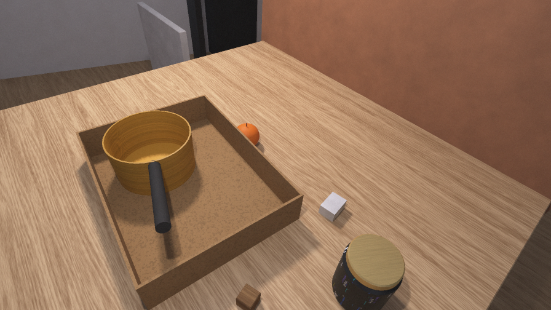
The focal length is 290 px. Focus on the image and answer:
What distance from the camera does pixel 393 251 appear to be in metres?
0.43

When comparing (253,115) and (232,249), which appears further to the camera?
(253,115)

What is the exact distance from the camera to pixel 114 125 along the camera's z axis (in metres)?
0.61

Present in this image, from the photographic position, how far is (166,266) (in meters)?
0.50

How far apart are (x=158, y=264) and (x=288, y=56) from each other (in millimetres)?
889

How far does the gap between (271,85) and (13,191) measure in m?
0.70

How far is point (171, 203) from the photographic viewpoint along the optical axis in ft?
1.94

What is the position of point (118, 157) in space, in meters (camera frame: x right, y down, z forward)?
(-0.344, 0.005, 0.641)

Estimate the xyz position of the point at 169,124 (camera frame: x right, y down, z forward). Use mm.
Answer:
(-246, -71, 680)

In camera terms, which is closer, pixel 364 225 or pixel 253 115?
pixel 364 225

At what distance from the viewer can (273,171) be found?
0.59 meters

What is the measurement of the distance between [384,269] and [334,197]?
20.9 cm

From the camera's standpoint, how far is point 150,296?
428 millimetres

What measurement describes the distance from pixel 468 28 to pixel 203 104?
65.0 centimetres

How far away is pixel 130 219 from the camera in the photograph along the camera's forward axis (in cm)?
55.8

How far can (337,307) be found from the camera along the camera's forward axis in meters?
0.47

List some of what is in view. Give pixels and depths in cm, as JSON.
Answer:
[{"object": "cube", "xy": [248, 298], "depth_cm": 44.4}, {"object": "jar", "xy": [368, 273], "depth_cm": 40.1}, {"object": "block", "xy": [332, 206], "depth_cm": 58.5}, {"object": "pot", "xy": [150, 145], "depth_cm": 70.7}]

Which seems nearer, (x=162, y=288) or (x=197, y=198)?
(x=162, y=288)
